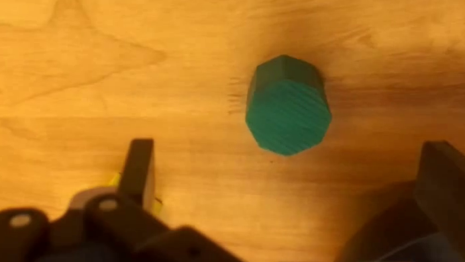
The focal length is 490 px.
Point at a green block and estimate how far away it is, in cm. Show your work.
Position in the image: (289, 117)
Edge pixels: (273, 58), (297, 152)
Apparent size = √((297 - 273)² + (152 - 58)²) = 97 px
Real size ≈ 4.9 cm
Distance = focal length × real size / apparent size = 490 × 4.9 / 97 = 24.8 cm
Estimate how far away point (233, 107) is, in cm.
27.1
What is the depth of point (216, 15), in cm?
25.4
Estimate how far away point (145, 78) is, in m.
0.273
